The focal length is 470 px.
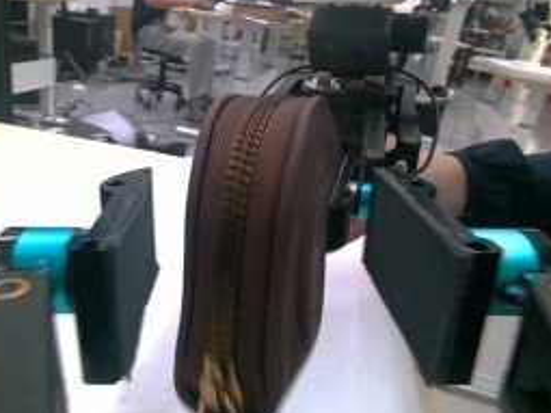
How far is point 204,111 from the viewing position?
3.105 m

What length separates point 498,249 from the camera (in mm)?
81

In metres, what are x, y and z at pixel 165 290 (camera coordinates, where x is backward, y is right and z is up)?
(-0.341, -0.082, -0.062)

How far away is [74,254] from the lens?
2.89 inches

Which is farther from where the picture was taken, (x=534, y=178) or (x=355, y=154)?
(x=534, y=178)

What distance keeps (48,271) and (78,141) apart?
586 mm

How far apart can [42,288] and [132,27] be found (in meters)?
3.574

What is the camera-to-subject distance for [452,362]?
0.085m

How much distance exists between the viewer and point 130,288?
0.277 ft

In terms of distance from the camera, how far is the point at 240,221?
0.338 ft

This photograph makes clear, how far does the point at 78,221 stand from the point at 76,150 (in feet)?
0.649

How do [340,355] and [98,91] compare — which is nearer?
[340,355]

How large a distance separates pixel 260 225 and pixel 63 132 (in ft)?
7.227

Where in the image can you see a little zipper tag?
(217,401)

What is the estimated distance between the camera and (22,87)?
88.91 inches

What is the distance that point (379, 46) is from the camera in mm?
233

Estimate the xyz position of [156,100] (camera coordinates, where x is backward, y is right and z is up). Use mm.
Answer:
(-3461, -904, 801)

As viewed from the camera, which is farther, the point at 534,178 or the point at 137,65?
the point at 137,65
